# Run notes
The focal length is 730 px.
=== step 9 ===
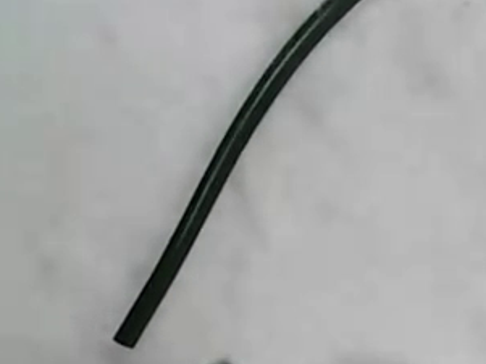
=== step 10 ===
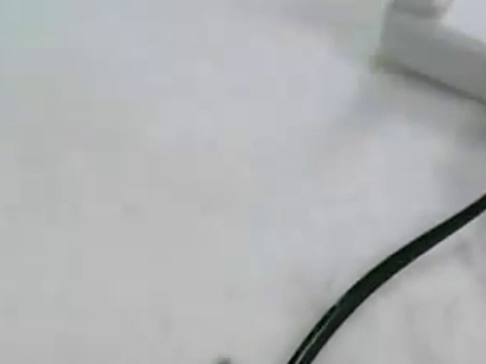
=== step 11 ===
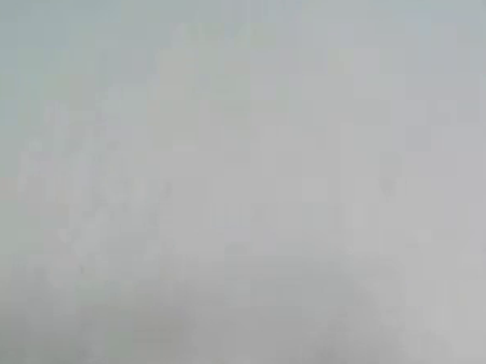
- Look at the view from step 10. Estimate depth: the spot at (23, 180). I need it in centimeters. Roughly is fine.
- About 18cm.
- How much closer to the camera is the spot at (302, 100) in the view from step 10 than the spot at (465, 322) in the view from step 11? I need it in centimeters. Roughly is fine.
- 3cm.
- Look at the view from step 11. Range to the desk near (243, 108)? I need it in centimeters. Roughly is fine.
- About 23cm.
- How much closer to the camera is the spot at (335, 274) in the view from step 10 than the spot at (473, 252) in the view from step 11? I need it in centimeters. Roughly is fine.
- 6cm.
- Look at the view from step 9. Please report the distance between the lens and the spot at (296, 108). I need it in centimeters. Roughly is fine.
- About 14cm.
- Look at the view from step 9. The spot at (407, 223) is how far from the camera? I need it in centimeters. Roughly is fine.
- About 13cm.
